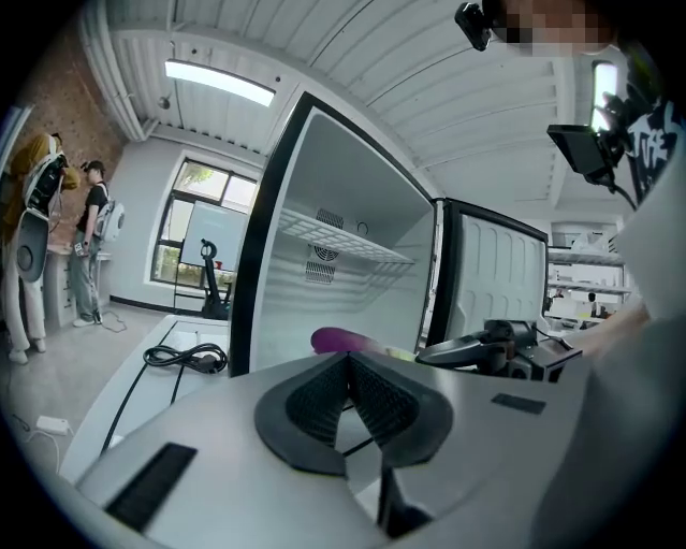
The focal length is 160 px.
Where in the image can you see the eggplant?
(346, 342)

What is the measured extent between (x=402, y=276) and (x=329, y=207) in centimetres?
28.5

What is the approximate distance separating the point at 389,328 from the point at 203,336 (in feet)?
1.799

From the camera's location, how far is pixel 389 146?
1.693 meters

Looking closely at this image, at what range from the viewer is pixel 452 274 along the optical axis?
352 millimetres

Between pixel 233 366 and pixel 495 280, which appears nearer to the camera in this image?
pixel 233 366

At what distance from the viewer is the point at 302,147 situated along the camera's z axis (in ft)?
0.773

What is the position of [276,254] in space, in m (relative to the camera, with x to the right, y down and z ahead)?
(-0.158, -0.048, 0.368)

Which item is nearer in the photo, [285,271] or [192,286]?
[285,271]

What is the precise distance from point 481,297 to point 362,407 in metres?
0.436

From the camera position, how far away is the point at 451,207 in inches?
14.27

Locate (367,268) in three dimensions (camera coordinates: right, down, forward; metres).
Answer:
(0.083, -0.022, 0.542)

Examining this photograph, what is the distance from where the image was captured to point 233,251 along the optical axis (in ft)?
7.351

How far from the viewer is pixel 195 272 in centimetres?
214.5

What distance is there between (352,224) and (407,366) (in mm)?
471

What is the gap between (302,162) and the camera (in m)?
0.271

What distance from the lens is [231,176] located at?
8.161 feet

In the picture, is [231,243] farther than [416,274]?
Yes
